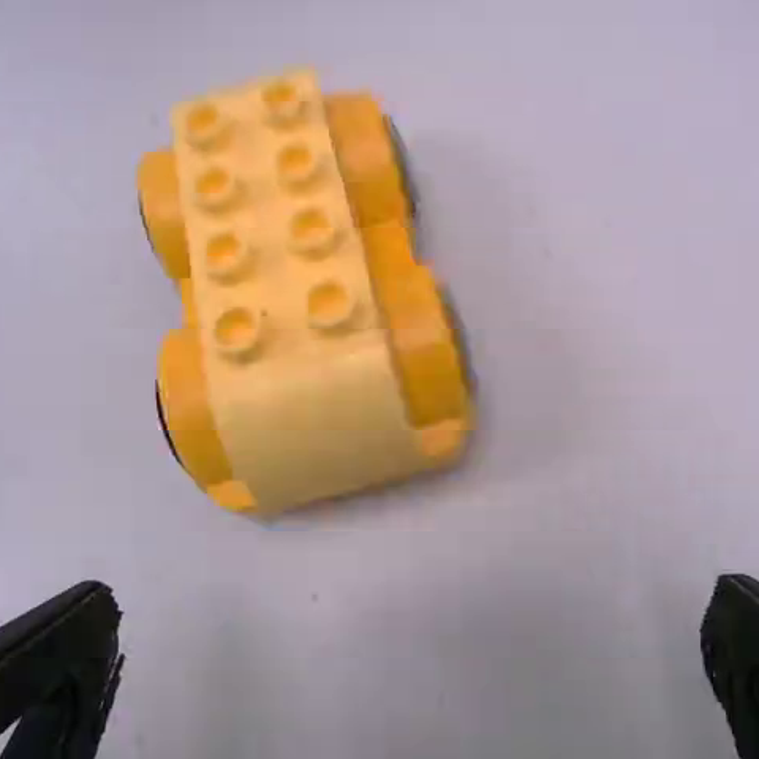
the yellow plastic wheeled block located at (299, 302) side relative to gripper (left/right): left
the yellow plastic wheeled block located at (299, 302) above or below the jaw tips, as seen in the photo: above
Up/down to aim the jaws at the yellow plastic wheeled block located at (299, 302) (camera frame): up
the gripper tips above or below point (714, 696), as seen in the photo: above
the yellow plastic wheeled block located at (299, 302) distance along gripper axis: 2.8 cm
